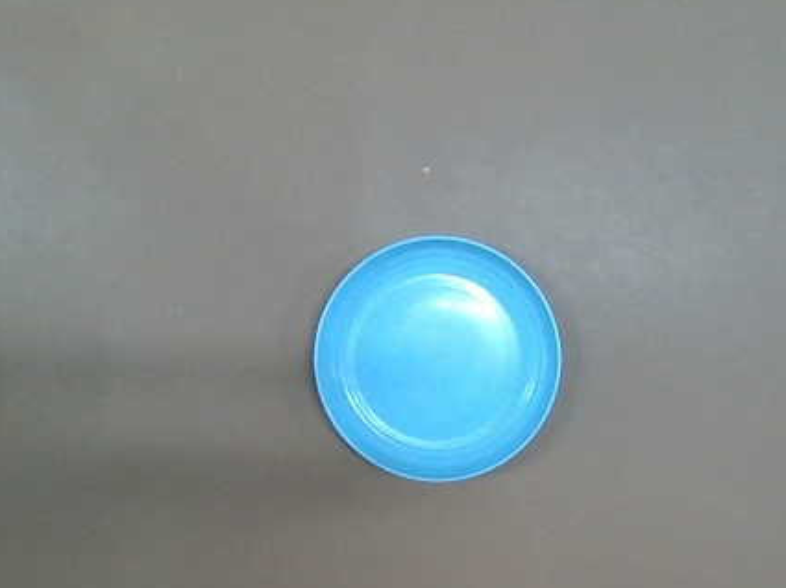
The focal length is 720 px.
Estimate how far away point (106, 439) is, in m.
0.60
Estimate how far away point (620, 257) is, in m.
0.59
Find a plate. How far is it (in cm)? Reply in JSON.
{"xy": [439, 339], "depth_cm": 58.8}
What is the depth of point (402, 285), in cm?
58.3
